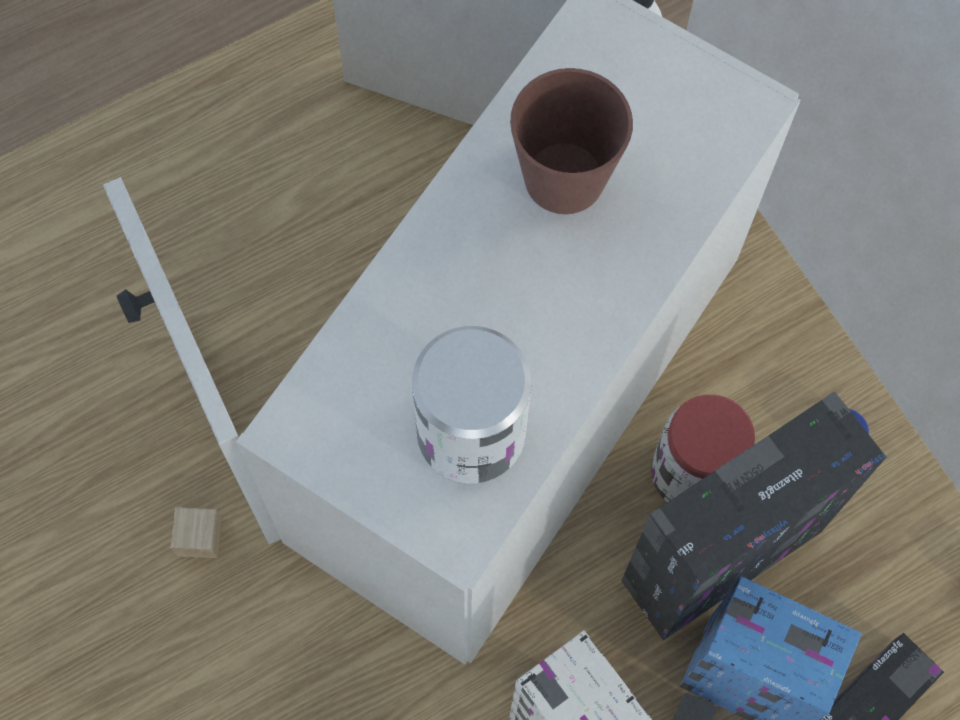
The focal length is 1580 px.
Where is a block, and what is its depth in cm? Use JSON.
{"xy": [196, 532], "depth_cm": 131.8}
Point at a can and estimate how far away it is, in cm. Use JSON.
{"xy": [471, 403], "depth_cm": 97.0}
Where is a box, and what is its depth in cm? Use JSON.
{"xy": [749, 514], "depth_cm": 112.9}
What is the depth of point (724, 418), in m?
1.274
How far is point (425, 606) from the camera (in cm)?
118.5
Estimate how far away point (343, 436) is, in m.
1.077
